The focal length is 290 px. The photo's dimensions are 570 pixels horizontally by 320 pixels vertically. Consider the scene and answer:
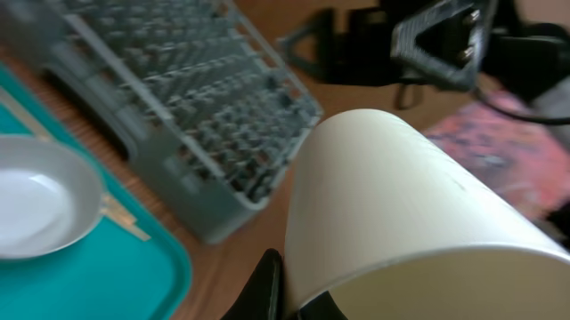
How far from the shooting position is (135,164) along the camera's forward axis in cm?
38.5

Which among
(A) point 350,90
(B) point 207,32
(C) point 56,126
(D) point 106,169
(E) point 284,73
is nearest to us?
(C) point 56,126

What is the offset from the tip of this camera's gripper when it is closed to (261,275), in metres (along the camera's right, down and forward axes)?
(-0.005, -0.005, -0.022)

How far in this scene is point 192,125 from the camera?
499 millimetres

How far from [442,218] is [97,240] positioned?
14.07 inches

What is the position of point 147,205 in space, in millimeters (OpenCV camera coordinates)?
(-183, 59, 381)

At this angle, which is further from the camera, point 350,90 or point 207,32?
point 350,90

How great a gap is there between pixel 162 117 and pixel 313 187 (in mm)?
310

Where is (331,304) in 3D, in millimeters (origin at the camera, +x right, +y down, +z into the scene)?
(10, 30, 61)

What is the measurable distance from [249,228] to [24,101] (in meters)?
0.343

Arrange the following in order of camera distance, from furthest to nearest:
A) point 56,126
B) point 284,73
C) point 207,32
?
point 284,73, point 207,32, point 56,126

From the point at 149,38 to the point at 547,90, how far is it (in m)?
0.563

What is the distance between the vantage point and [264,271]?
0.247ft

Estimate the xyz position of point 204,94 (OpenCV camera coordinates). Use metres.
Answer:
(-0.157, -0.128, 0.559)

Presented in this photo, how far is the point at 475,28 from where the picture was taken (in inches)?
7.03

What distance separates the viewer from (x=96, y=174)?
0.991 ft

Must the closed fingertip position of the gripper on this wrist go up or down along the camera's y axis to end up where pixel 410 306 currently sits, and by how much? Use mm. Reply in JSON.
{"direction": "down", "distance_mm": 19}

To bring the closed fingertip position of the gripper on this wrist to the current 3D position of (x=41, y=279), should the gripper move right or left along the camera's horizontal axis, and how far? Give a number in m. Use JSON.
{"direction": "left", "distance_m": 0.224}

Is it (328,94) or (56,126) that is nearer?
(56,126)

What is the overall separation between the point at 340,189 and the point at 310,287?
26 millimetres

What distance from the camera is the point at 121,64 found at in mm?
345

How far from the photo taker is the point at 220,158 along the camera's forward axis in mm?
511

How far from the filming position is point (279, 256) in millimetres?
87

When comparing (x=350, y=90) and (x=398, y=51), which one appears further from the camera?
(x=350, y=90)

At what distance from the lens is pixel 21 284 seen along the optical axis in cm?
25.3

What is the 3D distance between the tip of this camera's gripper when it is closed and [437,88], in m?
0.163

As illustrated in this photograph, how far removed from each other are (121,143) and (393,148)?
1.306 ft
